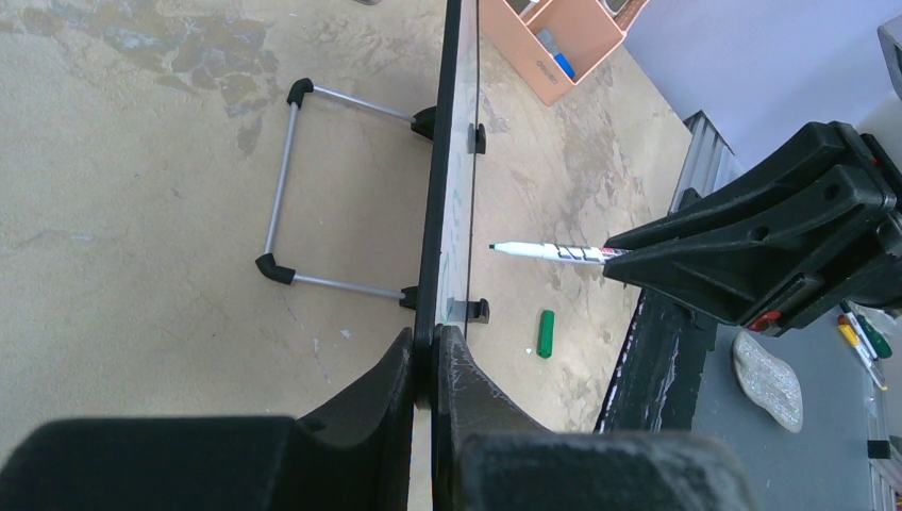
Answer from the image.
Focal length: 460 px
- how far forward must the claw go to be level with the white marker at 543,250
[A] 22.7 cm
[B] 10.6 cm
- [B] 10.6 cm
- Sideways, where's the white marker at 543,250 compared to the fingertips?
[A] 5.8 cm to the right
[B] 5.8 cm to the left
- [A] 5.8 cm to the right
